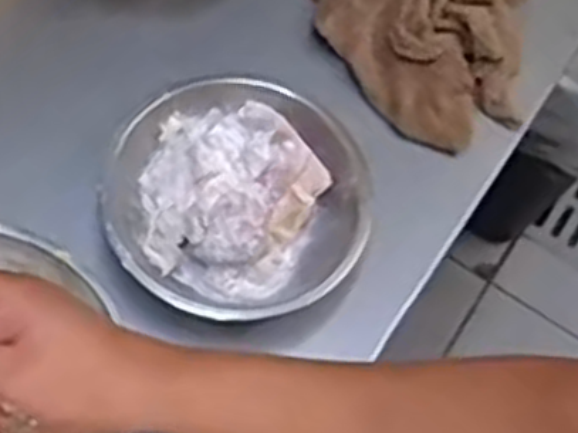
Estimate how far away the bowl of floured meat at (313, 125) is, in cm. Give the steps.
Opposite edges: (98, 197), (371, 197)
Actual size: about 18.5 cm
Apparent size = 371 - 98 = 273 px
Focal length: about 1040 px
Depth = focal length * actual size / apparent size = 1040 * 18.5 / 273 = 70.5 cm
